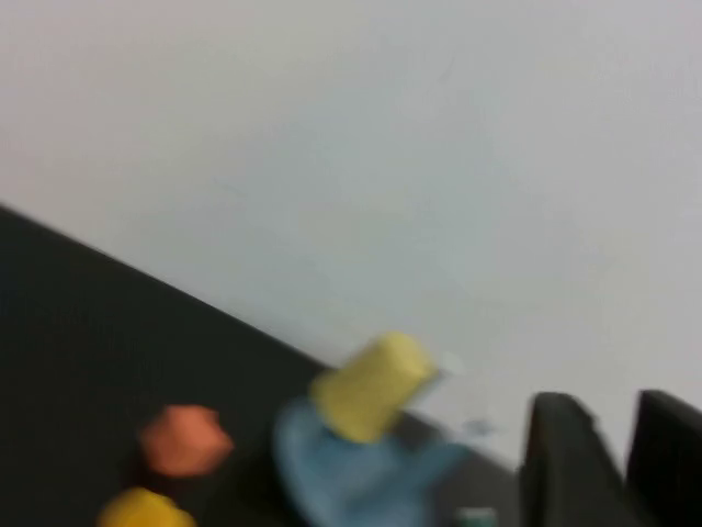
The scene depth at the surface at column 346, row 96 is 65 cm.
The photo places the surface at column 391, row 315 at a depth of 79 cm.
The range from the camera to the surface at column 608, row 344 is 85 cm.
Between the surface at column 44, row 423 and the surface at column 595, row 88, the lens is nearest to the surface at column 44, row 423.
The photo places the surface at column 681, row 126 at a depth of 71 cm.
